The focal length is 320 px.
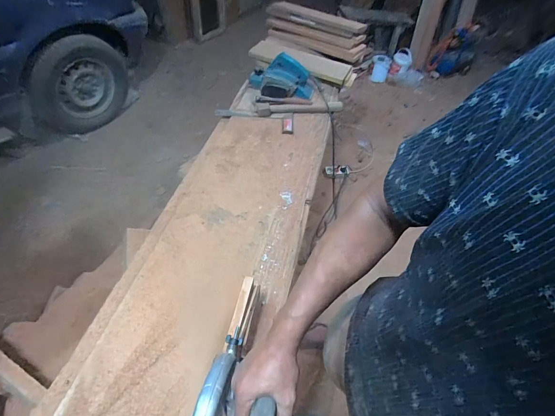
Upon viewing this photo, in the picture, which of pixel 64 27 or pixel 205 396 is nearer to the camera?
pixel 205 396

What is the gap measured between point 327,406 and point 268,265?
0.720 metres

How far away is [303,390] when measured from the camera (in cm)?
124.2

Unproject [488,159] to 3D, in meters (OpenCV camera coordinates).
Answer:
(0.165, -0.038, 0.244)

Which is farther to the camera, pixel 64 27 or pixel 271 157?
pixel 64 27

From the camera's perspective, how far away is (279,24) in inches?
64.44

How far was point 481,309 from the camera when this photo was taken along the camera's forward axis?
22.7cm

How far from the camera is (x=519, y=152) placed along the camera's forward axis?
0.222 metres

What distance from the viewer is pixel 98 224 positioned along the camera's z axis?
1.895 m

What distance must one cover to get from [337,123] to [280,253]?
1.826m

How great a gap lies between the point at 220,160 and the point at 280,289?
1.604 feet

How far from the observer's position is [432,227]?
0.295 meters

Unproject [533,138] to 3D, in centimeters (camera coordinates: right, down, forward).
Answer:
(17.6, -4.8, 21.4)

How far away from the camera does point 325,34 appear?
5.030ft

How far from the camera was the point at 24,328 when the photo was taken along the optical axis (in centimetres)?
101.1

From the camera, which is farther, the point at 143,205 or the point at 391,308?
the point at 143,205

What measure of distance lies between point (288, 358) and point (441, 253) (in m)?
0.269

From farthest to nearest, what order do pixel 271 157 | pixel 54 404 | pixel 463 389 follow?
pixel 271 157 > pixel 54 404 > pixel 463 389

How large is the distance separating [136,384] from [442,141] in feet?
2.358

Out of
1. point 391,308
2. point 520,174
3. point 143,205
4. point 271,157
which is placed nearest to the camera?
point 520,174

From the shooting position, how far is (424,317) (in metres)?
0.291

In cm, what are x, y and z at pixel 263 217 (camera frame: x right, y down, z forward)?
(-4.2, 2.8, 95.0)

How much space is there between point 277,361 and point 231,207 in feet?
1.894
